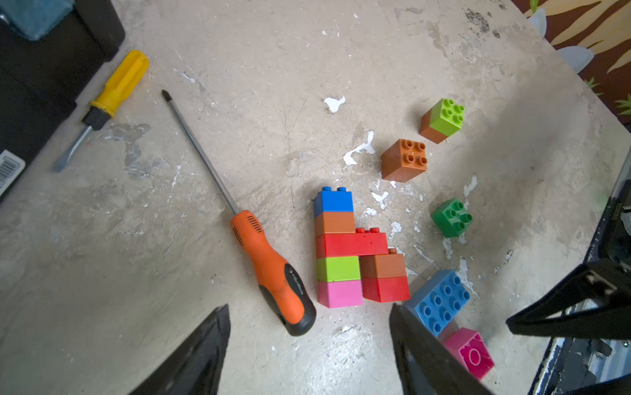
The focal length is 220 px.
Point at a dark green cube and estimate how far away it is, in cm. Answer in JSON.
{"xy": [452, 216], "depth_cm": 25.2}
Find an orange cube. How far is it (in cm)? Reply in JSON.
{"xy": [404, 159], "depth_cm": 23.6}
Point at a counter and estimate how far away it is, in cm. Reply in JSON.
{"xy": [171, 239], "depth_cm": 19.6}
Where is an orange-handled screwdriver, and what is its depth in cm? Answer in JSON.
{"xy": [272, 270], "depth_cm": 18.2}
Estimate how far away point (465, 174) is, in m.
0.308
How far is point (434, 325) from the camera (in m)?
0.212
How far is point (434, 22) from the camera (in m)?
0.391
